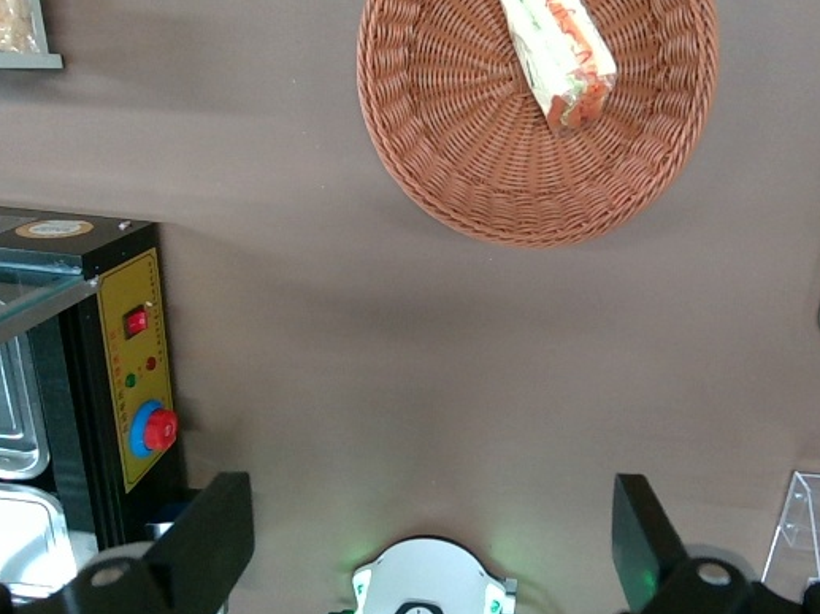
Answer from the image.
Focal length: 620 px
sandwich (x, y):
(554, 34)
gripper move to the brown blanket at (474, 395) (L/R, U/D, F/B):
No brown blanket in this image
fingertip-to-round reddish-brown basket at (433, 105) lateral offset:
Left 1.2 inches
